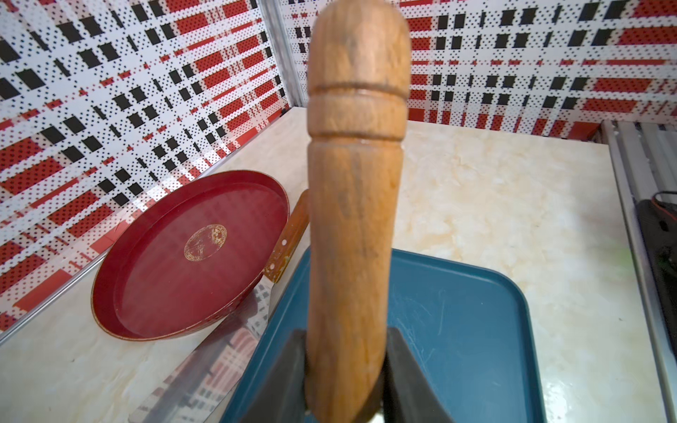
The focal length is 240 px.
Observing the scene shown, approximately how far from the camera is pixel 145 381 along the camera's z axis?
0.897 feet

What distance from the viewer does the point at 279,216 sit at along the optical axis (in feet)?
1.340

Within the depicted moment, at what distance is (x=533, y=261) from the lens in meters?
0.293

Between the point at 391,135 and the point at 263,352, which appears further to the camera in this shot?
the point at 263,352

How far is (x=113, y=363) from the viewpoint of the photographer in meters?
0.293

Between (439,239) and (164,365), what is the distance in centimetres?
37.9

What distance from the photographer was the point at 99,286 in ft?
1.135

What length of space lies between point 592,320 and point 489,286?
0.093m

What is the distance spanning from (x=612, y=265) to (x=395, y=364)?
35.7cm

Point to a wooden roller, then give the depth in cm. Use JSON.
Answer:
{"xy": [354, 183], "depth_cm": 6.2}

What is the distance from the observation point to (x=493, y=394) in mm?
215

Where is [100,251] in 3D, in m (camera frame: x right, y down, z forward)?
(-0.468, 0.077, 0.459)

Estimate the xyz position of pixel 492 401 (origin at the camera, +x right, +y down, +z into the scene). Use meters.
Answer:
(0.135, 0.161, 0.212)

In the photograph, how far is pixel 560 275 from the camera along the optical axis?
0.275 m

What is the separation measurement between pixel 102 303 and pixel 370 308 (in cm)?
44.1

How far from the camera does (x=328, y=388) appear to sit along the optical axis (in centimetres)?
7.4

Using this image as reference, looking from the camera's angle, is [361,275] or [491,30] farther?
[491,30]

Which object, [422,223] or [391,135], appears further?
[422,223]
